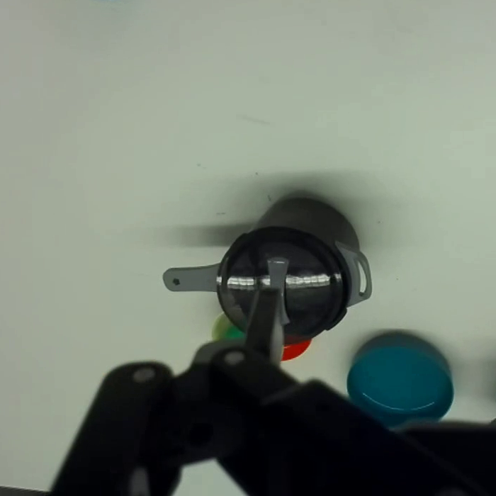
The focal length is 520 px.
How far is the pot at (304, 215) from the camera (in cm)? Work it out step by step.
True span: about 11.3 cm
Edge pixels: (245, 233), (310, 338)
Apparent span = sqrt((310 - 245)^2 + (338 - 233)^2) = 123 px
Depth = focal length * true span / apparent span = 520 * 11.3 / 123 = 47.8 cm
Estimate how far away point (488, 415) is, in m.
0.59
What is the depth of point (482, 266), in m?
0.52
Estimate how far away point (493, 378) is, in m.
0.57
